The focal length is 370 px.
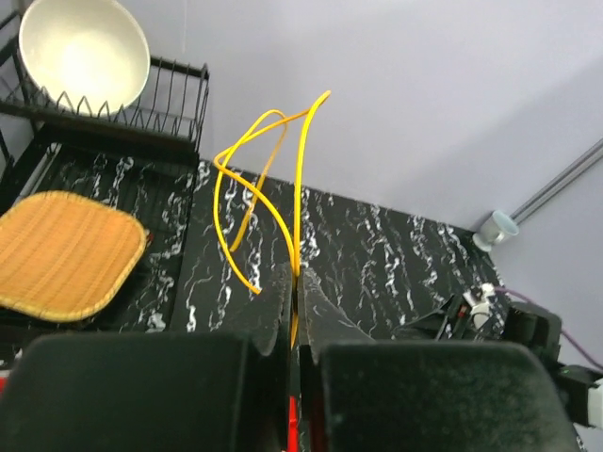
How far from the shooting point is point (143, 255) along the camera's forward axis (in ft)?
2.05

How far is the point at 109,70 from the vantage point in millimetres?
506

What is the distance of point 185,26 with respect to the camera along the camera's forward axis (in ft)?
2.03

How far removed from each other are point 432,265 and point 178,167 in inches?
25.60

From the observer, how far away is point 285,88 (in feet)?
2.36

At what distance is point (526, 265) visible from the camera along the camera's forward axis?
1.00 meters

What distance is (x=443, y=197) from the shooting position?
0.99 meters

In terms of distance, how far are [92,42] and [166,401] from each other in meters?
0.60

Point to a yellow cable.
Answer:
(247,185)

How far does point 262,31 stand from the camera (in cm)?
63.4

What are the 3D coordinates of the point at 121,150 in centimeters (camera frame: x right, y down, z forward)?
(-36.3, -15.9, 72.9)

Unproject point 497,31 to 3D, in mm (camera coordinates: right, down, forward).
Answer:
(357, -362, 664)

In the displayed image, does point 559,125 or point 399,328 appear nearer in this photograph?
point 399,328

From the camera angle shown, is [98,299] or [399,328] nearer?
[98,299]

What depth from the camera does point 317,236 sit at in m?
0.82

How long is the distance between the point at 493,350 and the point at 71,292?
0.58 metres

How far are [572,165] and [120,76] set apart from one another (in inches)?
40.54
